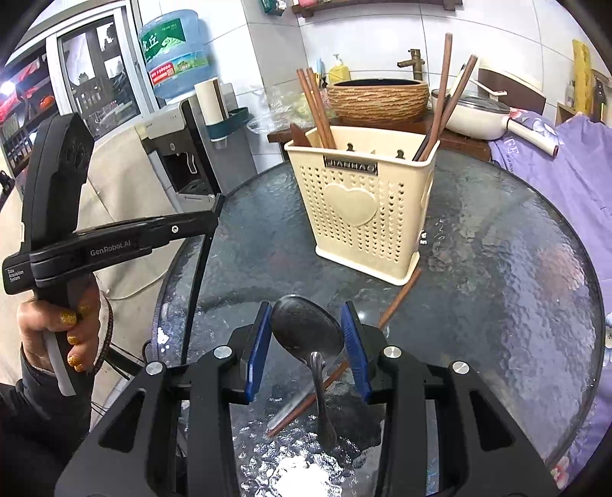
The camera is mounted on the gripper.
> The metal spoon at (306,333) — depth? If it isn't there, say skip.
The metal spoon at (306,333) sits about 12 centimetres away.
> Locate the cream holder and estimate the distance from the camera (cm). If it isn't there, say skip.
(363,207), 21 centimetres
